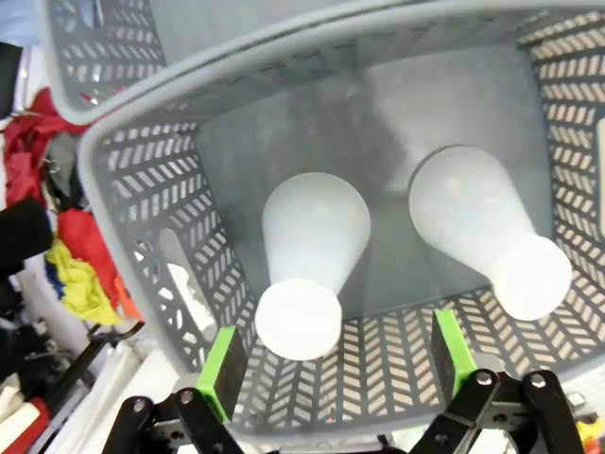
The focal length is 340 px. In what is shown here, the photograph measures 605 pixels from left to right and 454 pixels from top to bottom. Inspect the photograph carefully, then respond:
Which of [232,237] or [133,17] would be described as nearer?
[133,17]

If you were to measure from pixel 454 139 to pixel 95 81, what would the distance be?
250 mm

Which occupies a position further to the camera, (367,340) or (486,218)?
(367,340)

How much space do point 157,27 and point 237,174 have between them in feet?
0.48

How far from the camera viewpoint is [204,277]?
239 millimetres

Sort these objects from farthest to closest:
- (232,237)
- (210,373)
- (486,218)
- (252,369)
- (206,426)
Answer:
(232,237) → (252,369) → (486,218) → (210,373) → (206,426)

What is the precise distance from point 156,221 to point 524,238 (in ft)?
0.67

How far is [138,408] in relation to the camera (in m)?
0.09

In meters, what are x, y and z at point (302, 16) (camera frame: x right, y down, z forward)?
(-0.001, -0.083, 0.114)

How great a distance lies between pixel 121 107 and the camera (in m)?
0.13

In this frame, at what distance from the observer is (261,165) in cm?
26.3

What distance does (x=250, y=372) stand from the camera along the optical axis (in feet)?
0.85

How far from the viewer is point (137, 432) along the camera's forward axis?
82mm

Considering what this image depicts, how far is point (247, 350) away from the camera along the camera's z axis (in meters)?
0.27

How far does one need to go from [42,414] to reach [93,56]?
46.57 inches

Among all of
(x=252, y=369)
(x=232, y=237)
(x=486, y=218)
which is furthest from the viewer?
(x=232, y=237)

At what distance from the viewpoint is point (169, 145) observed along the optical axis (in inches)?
8.76

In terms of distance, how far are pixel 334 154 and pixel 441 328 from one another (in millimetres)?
168

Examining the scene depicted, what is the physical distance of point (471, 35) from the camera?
16.9cm

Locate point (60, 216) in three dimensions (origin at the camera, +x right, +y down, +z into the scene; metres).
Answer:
(-0.989, -0.066, 1.143)

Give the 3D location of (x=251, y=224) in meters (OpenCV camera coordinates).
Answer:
(-0.044, -0.006, 0.282)

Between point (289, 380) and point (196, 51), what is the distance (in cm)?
27.0

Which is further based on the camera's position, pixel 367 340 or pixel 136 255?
pixel 367 340
